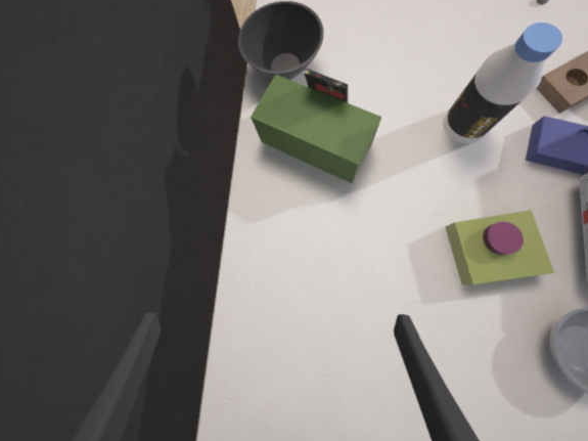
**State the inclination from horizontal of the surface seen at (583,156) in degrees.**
0

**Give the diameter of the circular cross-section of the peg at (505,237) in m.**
0.034

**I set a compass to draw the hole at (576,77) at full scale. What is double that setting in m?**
0.025

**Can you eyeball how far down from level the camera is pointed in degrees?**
78

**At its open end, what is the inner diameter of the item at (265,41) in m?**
0.104

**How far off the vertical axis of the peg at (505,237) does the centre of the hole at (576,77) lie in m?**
0.235

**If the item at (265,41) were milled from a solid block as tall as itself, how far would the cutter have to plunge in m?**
0.058

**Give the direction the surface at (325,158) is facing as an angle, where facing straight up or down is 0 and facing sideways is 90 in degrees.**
90

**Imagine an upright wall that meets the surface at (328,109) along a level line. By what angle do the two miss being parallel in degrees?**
90

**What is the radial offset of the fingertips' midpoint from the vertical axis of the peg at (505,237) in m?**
0.218

